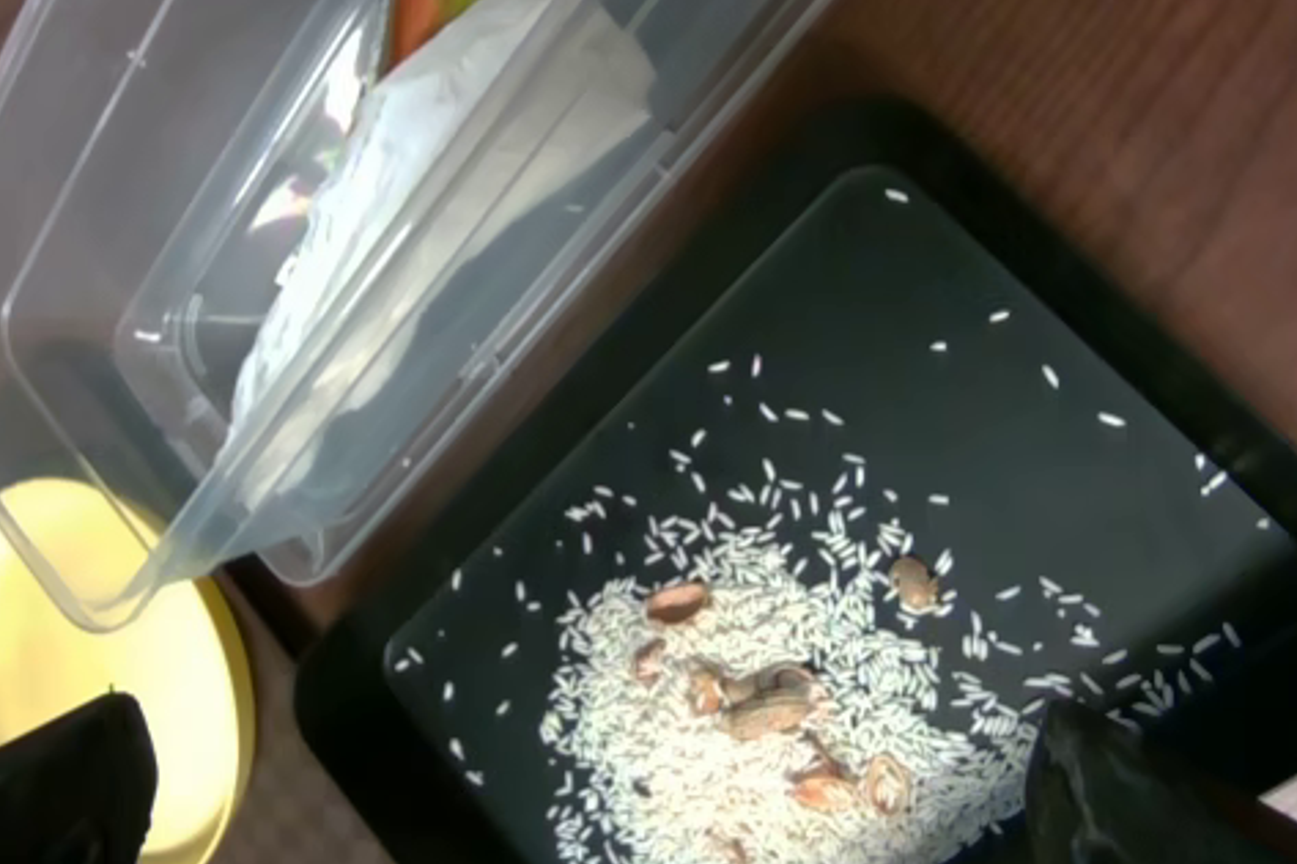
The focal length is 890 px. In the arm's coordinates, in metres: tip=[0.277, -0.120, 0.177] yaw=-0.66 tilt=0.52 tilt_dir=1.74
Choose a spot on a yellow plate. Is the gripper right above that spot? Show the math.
Yellow plate: at (23, 665)
Spot straight below the gripper: (821, 520)
Offset right in the picture ≈ -0.357 m
Offset up in the picture ≈ -0.095 m
Picture right, in the arm's axes = (cos(yaw), sin(yaw)) = (cos(-0.66), sin(-0.66)) = (0.790, -0.613)
Picture up, in the arm's axes = (-sin(yaw), cos(yaw)) = (0.613, 0.790)
Move = offset right × picture right + offset up × picture up = -0.357 × (0.790, -0.613) + (-0.095) × (0.613, 0.790) = (-0.340, 0.144) m
Goal = tip + move = (0.277, -0.120) + (-0.340, 0.144) = (-0.063, 0.024) m
Distance to move = √((-0.340)² + 0.144²) = 0.369 m
Lined up (within 0.02 m)? 0.369 ≥ 0.02, so no
